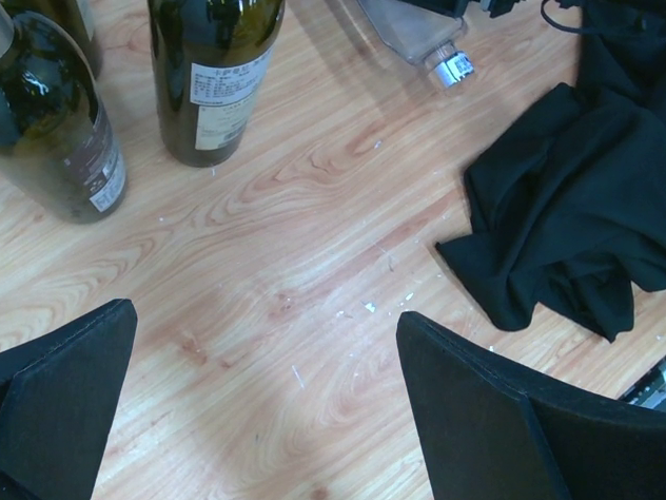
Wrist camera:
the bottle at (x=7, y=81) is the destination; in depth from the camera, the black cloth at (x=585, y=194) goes closer
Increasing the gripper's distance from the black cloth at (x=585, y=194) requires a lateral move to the left.
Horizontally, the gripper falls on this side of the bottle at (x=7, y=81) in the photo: right
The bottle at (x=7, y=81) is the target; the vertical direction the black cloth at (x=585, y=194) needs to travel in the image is up.
